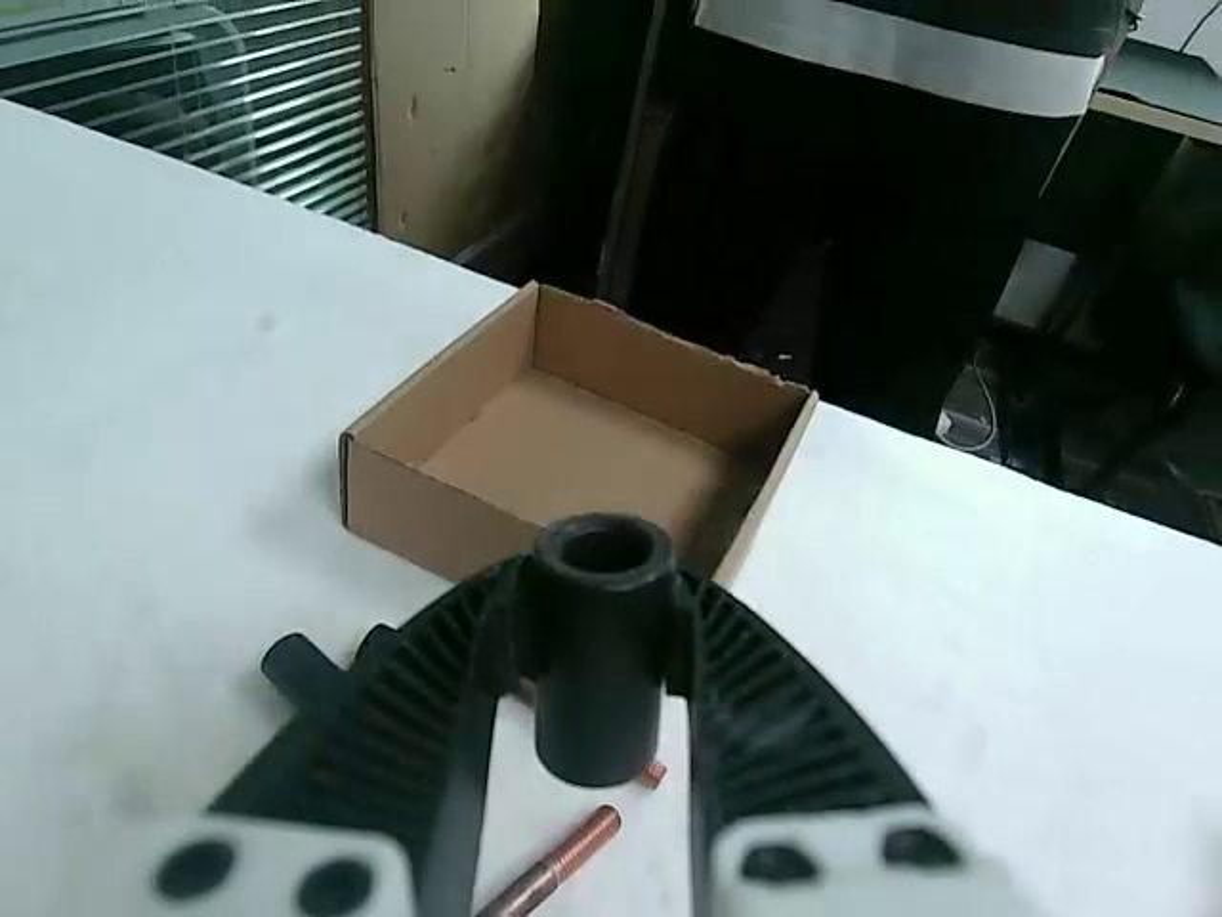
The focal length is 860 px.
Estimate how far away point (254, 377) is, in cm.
41.5
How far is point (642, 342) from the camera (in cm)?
42.2
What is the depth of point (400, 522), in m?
0.325
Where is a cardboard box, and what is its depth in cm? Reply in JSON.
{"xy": [562, 409], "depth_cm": 43.7}
